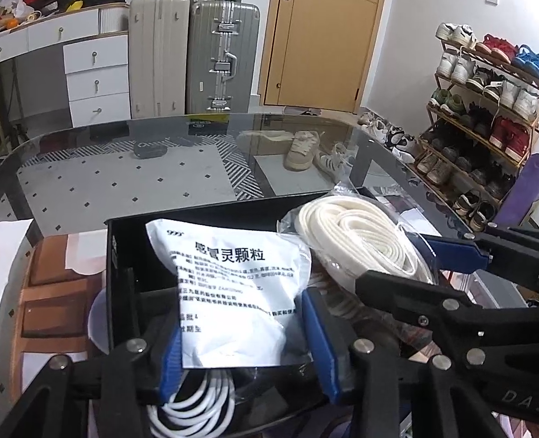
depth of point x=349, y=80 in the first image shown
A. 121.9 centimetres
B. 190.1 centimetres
B. 190.1 centimetres
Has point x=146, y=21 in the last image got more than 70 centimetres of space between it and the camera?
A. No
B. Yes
B. Yes
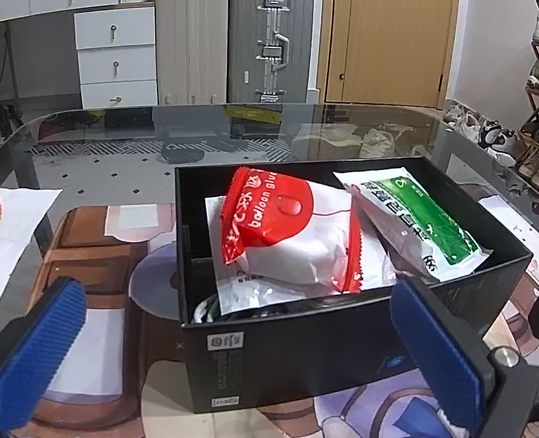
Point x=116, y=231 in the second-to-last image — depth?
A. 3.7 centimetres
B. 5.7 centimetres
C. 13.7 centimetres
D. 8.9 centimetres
C. 13.7 centimetres
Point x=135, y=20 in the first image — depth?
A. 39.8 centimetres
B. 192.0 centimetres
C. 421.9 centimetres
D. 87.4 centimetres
D. 87.4 centimetres
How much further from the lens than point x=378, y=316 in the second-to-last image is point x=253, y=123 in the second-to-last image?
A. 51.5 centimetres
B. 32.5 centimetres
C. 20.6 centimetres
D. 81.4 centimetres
B. 32.5 centimetres
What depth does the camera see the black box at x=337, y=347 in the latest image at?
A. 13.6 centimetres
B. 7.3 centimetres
A. 13.6 centimetres
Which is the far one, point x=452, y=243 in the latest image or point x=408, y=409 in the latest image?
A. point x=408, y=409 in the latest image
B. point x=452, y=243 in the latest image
B. point x=452, y=243 in the latest image
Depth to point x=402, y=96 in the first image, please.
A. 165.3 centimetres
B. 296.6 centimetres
A. 165.3 centimetres
